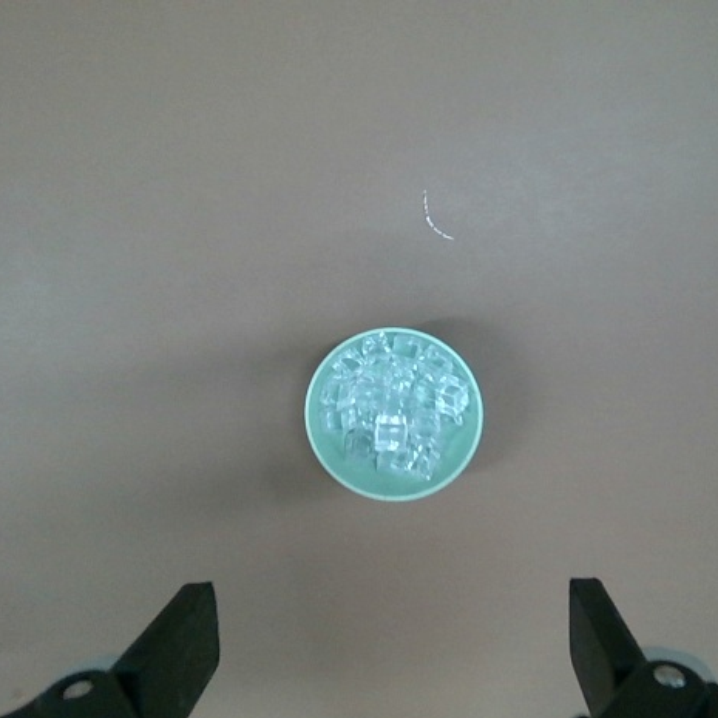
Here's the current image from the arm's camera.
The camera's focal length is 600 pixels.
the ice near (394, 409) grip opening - 10.3 centimeters.
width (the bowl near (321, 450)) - 13.7 centimeters.
